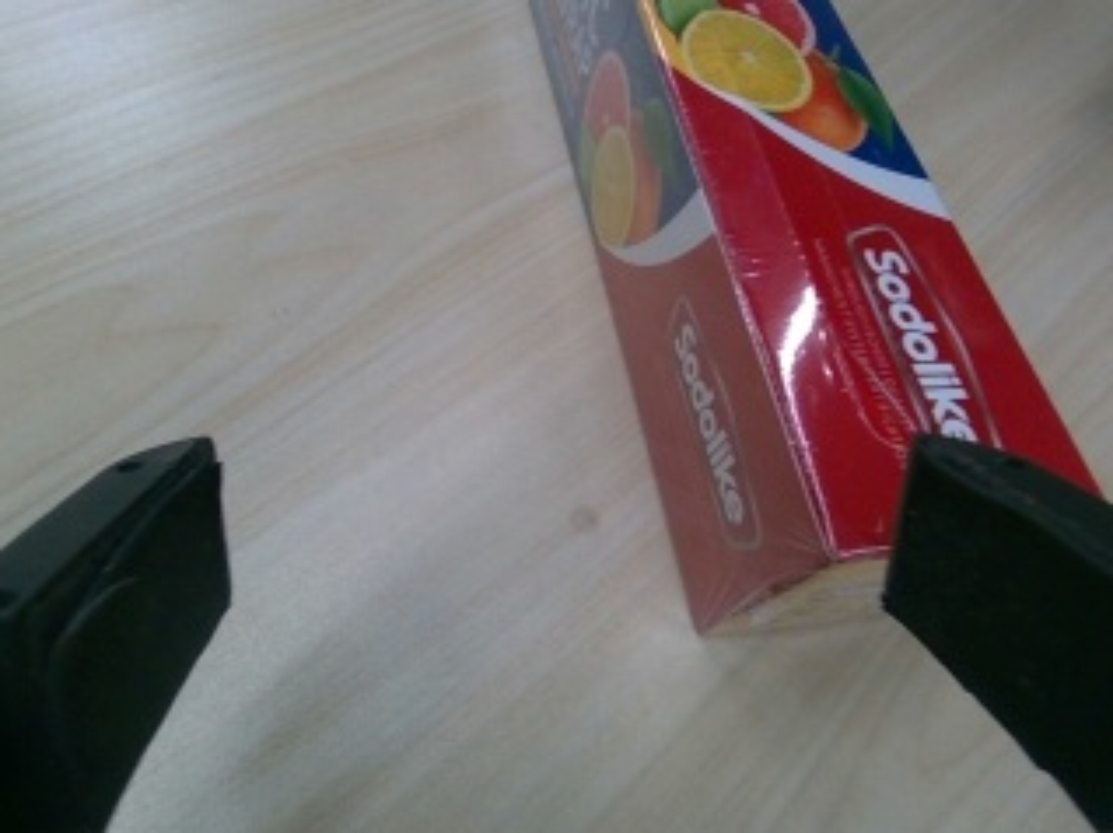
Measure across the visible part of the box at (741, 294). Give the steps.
Actual span ≈ 7.2 cm
Opposite edges: (616, 328), (957, 238)
Span in pixels = √((957 - 616)² + (328 - 238)²) = 353 px
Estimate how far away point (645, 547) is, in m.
0.163
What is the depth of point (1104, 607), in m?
0.065
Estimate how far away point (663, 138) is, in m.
0.158
